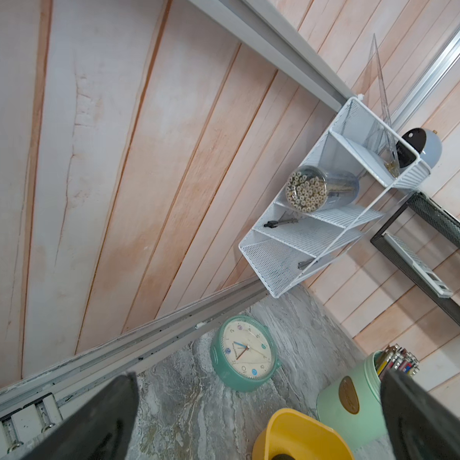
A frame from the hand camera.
- Is the teal alarm clock at 243,353 out of reach for the gripper fingertips if they can only go 27 cm in a straight line? (Y/N)
- Y
- Relative to the teal alarm clock at 243,353, is the shallow mustard-yellow plastic storage box at 294,435 up or down in the image?
- Down
- Hey, the gripper's getting a bit close to the shallow mustard-yellow plastic storage box at 294,435 — which way should it scoot sideways to line up?
- Right
